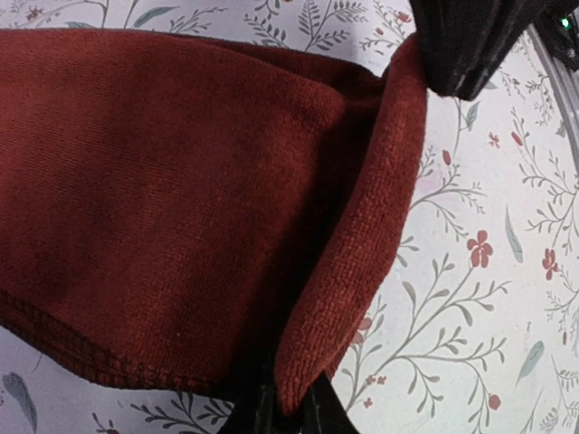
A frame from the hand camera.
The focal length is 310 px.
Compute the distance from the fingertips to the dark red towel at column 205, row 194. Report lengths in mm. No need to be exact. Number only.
64
